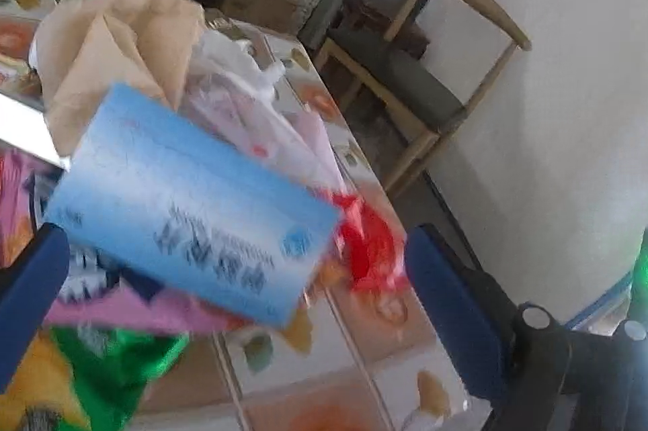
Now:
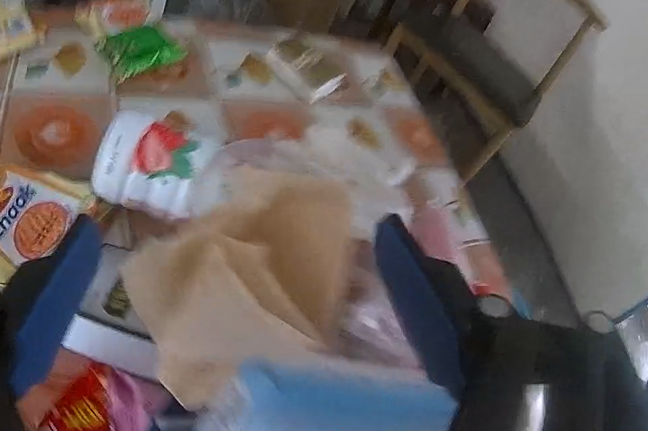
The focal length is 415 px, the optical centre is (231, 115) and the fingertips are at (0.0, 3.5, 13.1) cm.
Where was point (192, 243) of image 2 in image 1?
[86, 16]
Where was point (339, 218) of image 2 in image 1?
[191, 30]
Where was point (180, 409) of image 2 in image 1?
[55, 170]
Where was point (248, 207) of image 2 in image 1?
[127, 6]
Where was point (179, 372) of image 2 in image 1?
[60, 117]
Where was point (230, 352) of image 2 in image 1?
[100, 87]
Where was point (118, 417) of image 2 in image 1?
[6, 179]
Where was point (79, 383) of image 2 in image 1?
out of view
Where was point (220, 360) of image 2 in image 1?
[92, 97]
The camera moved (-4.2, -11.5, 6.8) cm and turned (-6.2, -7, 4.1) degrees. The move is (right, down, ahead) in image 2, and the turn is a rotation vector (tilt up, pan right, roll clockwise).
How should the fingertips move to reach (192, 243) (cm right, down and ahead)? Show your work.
Match in image 1: (86, 16)
Lens distortion: small
Without the rotation = (86, 16) rotated by (6.2, 7, -4.1) degrees = (129, -19)
Parallax in y = -19 - 243 = -262 px
Pixels from centre = -19 - 115 = -134 px
Depth = (focal length * move down - pixels from centre * move ahead) / parallax = (415 * (-11.5) - (-134) * 6.8) / (-262) = (-4772.5 - (-911.2)) / (-262) = -3861.3 / (-262) = 14.7 cm
Right of the camera ~ -1.4 cm
Down from the camera ~ 4.7 cm
Offset = (right, down, depth) - fingertips = (-1.4, 4.7, 14.7) - (0.0, 3.5, 13.1) = (-1.4, 1.2, 1.6) cm
Between the fingers? maybe
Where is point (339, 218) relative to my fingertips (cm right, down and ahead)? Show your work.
Match in image 1: (191, 30)
Lens distortion: small
Without the rotation = (191, 30) rotated by (6.2, 7, -4.1) degrees = (234, -16)
Parallax in y = -16 - 218 = -234 px
Pixels from centre = -16 - 115 = -131 px
Depth = (focal length * move down - pixels from centre * move ahead) / parallax = (415 * (-11.5) - (-131) * 6.8) / (-234) = (-4772.5 - (-890.8)) / (-234) = -3881.7 / (-234) = 16.6 cm
Right of the camera ~ 4.5 cm
Down from the camera ~ 4.3 cm
Offset = (right, down, depth) - fingertips = (4.5, 4.3, 16.6) - (0.0, 3.5, 13.1) = (4.5, 0.8, 3.5) cm
Between the fingers? no
